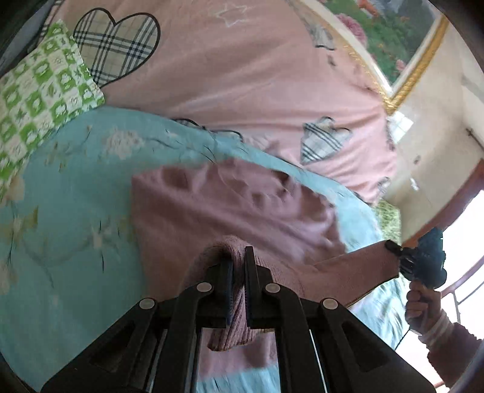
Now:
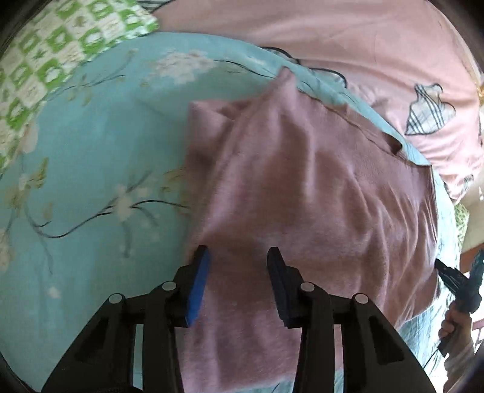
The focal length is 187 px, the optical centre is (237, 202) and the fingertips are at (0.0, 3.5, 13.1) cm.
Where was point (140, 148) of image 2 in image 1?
[103, 206]
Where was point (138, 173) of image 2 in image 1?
[104, 221]
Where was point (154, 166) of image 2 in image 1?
[113, 217]
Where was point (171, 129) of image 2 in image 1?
[120, 194]
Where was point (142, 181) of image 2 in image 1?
[107, 226]
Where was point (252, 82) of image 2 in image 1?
[168, 156]
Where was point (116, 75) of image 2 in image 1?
[80, 149]
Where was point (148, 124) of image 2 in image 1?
[106, 190]
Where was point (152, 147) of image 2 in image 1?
[110, 204]
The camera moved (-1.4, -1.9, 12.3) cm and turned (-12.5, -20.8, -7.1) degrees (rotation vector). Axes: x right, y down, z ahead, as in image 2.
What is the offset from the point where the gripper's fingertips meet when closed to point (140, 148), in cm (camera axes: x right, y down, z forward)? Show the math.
In image 1: (103, 206)
Lens distortion: too large to triangulate
Depth by eye ≈ 14.5 cm
Right of the camera ≈ -8.6 cm
Down from the camera ≈ -4.8 cm
Offset = (right, down, depth) - fingertips = (-8.6, -4.8, 14.5) - (0.0, 3.5, 13.1) = (-8.6, -8.3, 1.4) cm
Between the fingers? no
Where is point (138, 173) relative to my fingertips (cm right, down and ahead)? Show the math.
In image 1: (104, 221)
Lens distortion: too large to triangulate
Depth by eye ≈ 13.7 cm
Right of the camera ≈ -8.2 cm
Down from the camera ≈ -2.4 cm
Offset = (right, down, depth) - fingertips = (-8.2, -2.4, 13.7) - (0.0, 3.5, 13.1) = (-8.2, -5.9, 0.6) cm
Between the fingers? no
